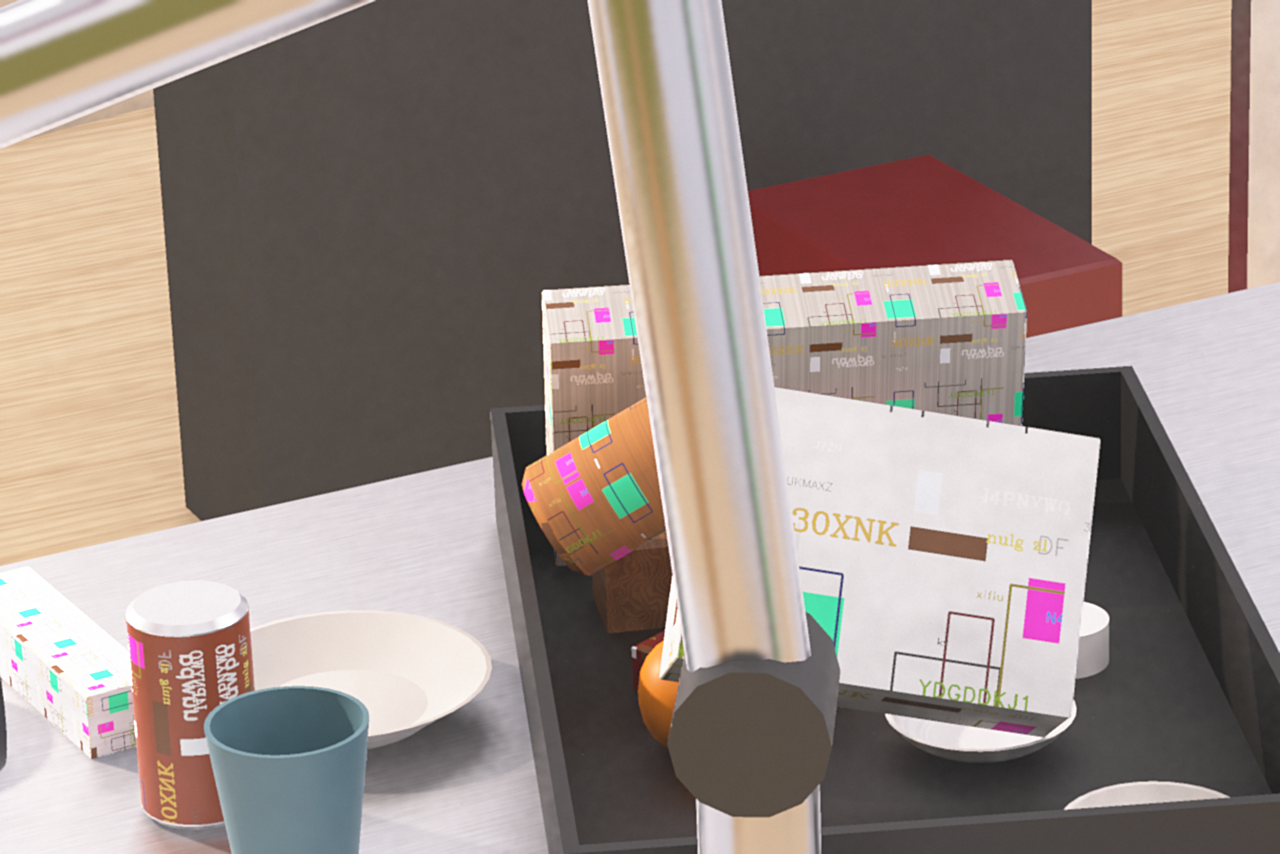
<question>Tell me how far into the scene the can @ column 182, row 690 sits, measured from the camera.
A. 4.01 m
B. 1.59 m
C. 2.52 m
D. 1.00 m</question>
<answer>C. 2.52 m</answer>
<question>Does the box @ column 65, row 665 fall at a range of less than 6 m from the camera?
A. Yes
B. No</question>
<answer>A. Yes</answer>
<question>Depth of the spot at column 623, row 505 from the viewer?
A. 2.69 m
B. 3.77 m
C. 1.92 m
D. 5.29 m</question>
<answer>A. 2.69 m</answer>
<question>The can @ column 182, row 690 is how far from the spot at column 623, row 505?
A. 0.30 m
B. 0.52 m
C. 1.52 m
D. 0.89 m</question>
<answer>A. 0.30 m</answer>
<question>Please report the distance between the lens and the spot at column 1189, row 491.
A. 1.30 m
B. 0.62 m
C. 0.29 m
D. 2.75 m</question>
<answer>D. 2.75 m</answer>
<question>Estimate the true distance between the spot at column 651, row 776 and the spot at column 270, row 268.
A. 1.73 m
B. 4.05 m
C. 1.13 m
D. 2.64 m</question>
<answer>A. 1.73 m</answer>
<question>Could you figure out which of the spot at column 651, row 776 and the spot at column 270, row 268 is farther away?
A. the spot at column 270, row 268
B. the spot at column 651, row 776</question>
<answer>A. the spot at column 270, row 268</answer>
